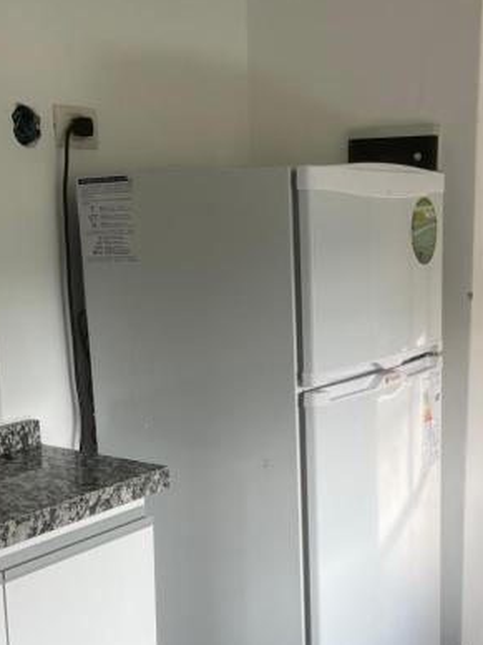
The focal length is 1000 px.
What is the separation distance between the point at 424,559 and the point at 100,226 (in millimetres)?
1071

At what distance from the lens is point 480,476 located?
2.51m

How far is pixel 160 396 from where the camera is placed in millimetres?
2103

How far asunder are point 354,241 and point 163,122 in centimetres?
68

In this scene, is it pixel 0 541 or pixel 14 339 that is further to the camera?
pixel 14 339

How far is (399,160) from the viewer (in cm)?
239

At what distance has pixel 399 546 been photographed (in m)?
2.21

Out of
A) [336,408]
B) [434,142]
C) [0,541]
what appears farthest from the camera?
[434,142]

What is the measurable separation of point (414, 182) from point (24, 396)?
3.09 feet

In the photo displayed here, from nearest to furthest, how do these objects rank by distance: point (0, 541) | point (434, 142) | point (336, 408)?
point (0, 541)
point (336, 408)
point (434, 142)

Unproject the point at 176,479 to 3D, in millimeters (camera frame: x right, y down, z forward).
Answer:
(-137, 333, 2110)

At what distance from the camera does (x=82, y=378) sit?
7.32 ft

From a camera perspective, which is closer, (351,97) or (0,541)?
(0,541)

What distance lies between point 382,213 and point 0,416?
886 millimetres

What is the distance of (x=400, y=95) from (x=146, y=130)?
603 millimetres

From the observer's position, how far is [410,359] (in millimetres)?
2212

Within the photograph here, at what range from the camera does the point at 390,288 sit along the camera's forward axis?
2.11 metres

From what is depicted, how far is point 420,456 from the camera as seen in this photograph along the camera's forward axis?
2.27 metres

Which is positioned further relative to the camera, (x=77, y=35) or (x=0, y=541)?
(x=77, y=35)

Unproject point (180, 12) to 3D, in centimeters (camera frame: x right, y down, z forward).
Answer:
(-14, -72, 246)

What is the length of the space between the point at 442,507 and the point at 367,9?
1.23 meters

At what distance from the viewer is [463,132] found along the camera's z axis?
7.67ft

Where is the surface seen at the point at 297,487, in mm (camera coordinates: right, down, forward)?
(110, 323, 1934)
